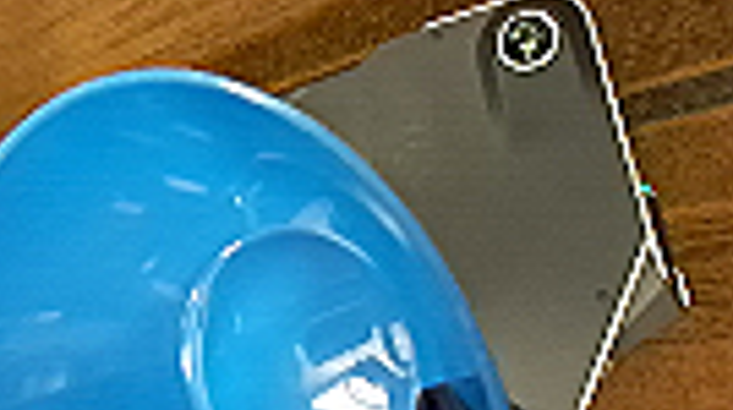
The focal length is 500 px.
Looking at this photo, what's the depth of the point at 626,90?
The depth is 64.7 cm.

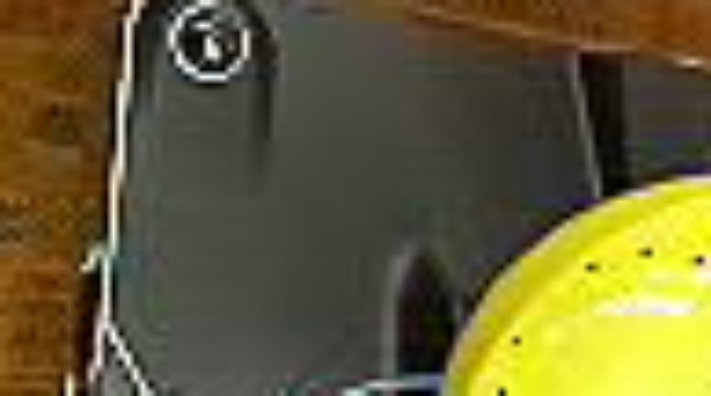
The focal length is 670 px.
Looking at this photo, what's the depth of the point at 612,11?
The depth is 96.3 cm.

